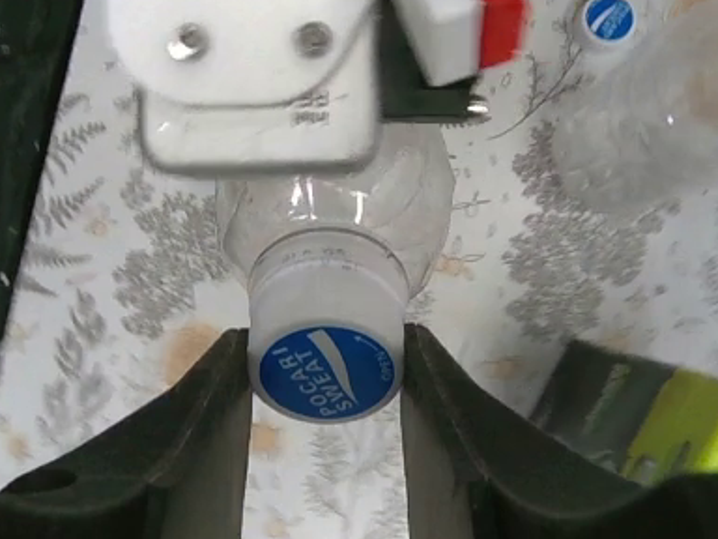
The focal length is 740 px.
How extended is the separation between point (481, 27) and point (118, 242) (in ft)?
1.096

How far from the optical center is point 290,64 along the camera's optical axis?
0.117m

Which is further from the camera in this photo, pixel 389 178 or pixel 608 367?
pixel 608 367

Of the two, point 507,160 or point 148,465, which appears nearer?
point 148,465

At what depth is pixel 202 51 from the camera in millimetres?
117

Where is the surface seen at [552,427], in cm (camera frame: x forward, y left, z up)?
(35.2, -9.1, -7.5)

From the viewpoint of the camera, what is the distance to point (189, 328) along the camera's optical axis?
1.304 feet

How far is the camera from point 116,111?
0.399 metres

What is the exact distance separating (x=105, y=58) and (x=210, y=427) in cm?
35.8

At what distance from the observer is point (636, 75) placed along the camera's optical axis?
26.7cm

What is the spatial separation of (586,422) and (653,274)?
0.119 metres

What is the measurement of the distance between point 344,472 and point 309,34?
1.020ft

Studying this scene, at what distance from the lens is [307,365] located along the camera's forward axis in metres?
0.119

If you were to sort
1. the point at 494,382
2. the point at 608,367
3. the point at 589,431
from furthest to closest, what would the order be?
the point at 494,382 → the point at 608,367 → the point at 589,431

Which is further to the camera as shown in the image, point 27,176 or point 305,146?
point 27,176

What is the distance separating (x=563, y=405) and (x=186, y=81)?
28.3cm

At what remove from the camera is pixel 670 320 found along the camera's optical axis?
39.5cm

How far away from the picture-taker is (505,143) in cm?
39.7

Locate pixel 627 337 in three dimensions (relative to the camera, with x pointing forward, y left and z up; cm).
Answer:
(39.5, -14.2, -3.6)

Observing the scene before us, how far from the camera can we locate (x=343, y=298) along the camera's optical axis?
0.132m

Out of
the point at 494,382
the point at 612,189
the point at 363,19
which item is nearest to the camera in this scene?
the point at 363,19

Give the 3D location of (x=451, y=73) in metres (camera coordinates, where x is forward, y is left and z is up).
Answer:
(0.108, -0.014, 0.029)

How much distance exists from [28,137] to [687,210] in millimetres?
363
